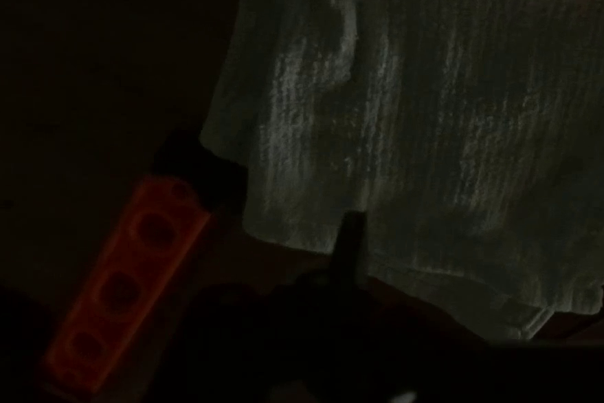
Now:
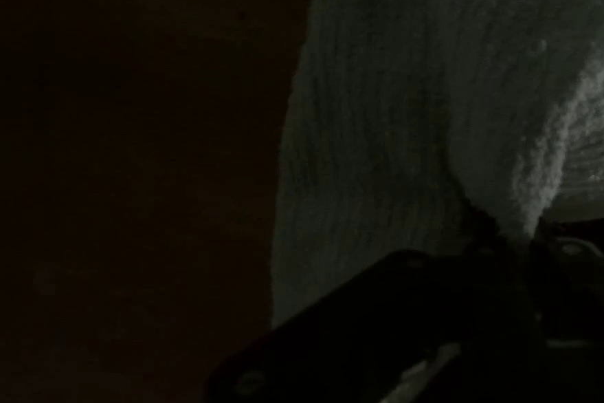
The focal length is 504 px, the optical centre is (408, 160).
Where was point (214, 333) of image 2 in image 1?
out of view
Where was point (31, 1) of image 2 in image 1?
out of view
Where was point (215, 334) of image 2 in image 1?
out of view
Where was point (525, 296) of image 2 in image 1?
on the gripper
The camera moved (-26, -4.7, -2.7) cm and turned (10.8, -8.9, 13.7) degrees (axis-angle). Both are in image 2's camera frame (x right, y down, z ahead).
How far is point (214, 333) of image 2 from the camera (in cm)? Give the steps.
Match in image 1: out of view, so can't triangulate
Estimated depth ~ 38.6 cm
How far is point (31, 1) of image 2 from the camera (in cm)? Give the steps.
Match in image 1: out of view, so can't triangulate
Estimated depth ~ 33.7 cm
